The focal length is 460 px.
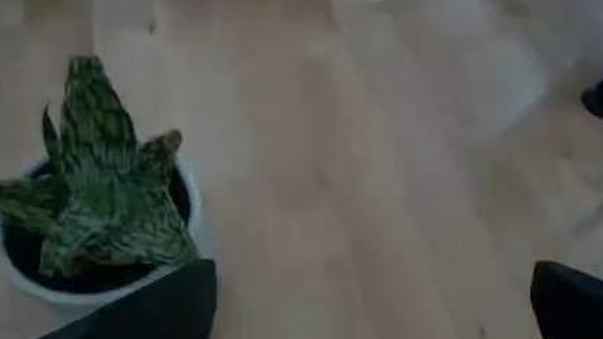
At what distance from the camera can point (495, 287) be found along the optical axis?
0.246m

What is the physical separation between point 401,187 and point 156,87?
0.549ft

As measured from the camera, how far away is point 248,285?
238mm

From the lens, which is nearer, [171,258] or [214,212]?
[171,258]

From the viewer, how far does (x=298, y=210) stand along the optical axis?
0.264 m

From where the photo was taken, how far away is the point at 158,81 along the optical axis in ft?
1.012

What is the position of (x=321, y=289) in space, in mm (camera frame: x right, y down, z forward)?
(11, 63, 239)

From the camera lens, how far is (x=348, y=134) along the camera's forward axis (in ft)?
0.975

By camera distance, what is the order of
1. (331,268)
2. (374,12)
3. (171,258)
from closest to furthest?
(171,258) < (331,268) < (374,12)

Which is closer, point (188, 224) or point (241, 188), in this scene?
point (188, 224)

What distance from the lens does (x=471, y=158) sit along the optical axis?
29.5cm

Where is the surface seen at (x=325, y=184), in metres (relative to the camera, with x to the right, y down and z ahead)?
(0.015, 0.009, 0.275)

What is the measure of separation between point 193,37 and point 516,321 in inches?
10.77

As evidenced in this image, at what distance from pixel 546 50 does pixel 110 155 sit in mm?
338

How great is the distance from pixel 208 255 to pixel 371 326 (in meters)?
0.092

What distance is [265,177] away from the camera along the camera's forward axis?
275 mm

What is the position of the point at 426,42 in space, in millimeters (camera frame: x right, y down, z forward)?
(96, -96, 354)

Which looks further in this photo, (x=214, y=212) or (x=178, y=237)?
(x=214, y=212)

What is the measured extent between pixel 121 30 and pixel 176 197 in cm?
19.2

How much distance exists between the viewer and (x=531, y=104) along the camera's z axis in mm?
327

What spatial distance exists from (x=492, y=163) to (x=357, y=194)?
9.5 centimetres

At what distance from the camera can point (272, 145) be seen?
28.8 centimetres

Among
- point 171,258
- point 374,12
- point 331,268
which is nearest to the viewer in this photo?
point 171,258
